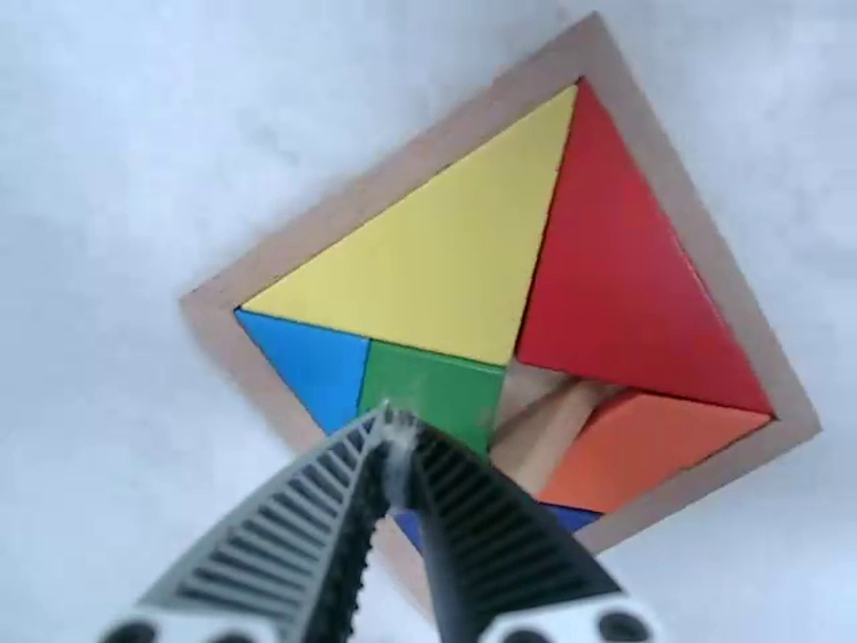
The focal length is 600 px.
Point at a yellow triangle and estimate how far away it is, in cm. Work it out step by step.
Position in the image: (433, 277)
Edge pixels: (409, 196), (512, 351)
Size in the image = √((512 − 409)² + (351 − 196)²) = 186 px
Physical size ≈ 4.7 cm
Depth = focal length × physical size / size in the image = 600 × 4.7 / 186 = 15.2 cm
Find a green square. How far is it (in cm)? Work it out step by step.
Position in the image: (453, 391)
Edge pixels: (363, 382), (494, 411)
Size in the image = √((494 − 363)² + (411 − 382)²) = 134 px
Physical size ≈ 3.5 cm
Depth = focal length × physical size / size in the image = 600 × 3.5 / 134 = 15.7 cm
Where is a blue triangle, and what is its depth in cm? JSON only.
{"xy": [319, 362], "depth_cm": 15.6}
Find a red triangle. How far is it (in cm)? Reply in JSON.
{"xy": [620, 308], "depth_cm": 15.2}
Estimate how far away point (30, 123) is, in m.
0.15
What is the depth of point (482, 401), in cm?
15.7
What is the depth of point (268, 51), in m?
0.15
